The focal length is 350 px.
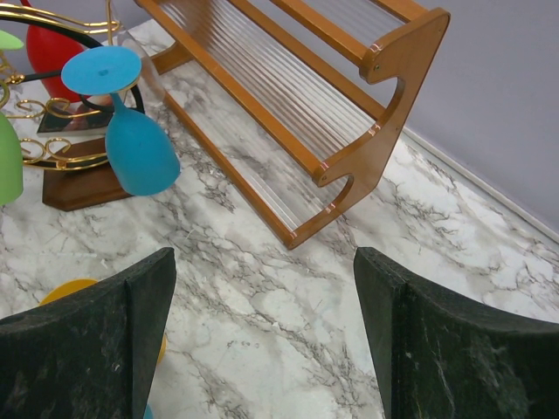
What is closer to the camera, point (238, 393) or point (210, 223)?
point (238, 393)

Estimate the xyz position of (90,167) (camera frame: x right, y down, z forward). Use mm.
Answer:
(-324, -75, 579)

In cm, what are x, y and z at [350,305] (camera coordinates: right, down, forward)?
(9.8, 13.3, 48.5)

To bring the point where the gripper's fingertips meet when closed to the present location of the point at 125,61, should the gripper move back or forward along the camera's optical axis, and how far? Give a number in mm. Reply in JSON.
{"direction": "forward", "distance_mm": 194}

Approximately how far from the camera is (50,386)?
66 mm

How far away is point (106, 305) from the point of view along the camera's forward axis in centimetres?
8.8

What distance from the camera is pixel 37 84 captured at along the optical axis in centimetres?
70.6

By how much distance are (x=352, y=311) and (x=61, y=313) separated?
0.445 metres

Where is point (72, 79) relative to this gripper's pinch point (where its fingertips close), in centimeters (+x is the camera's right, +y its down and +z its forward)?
(-19.5, -14.5, 17.8)

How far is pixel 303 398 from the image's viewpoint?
0.428 meters

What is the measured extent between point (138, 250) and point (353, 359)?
0.349m

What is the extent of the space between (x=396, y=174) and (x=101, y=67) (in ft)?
1.524

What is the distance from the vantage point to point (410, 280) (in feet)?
0.335

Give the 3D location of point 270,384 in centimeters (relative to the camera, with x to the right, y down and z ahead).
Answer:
(-1.4, 22.1, 43.6)

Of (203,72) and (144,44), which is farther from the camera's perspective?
(144,44)

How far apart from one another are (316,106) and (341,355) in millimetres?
452

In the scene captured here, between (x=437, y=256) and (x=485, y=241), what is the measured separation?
3.35 inches

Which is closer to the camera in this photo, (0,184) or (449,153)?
(0,184)

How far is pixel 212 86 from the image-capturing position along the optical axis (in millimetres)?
699

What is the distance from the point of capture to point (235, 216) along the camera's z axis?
0.554 meters

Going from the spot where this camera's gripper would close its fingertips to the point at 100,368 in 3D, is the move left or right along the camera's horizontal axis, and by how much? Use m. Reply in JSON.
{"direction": "left", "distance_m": 0.038}

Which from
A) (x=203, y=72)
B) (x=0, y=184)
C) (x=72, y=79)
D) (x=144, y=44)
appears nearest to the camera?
(x=72, y=79)

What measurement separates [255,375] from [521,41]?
0.546m

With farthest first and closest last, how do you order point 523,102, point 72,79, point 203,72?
point 203,72, point 523,102, point 72,79

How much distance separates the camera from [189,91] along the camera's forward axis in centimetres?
69.3

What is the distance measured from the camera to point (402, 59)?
31.6cm

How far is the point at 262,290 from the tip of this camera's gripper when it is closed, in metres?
0.360
